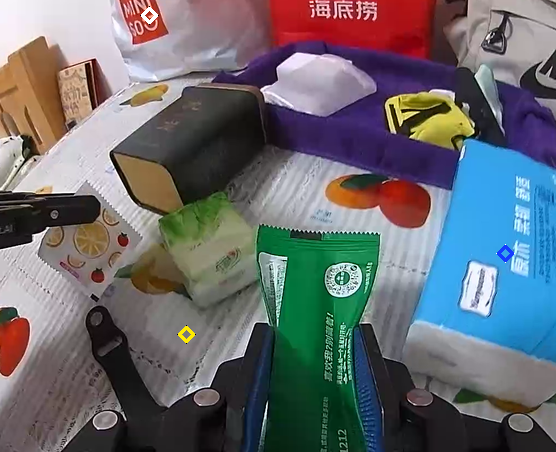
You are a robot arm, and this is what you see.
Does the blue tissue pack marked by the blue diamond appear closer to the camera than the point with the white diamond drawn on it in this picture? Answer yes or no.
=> Yes
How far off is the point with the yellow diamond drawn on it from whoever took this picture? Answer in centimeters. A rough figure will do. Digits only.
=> 20
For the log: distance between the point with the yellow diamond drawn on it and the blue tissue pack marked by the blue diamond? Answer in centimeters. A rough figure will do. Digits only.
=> 19
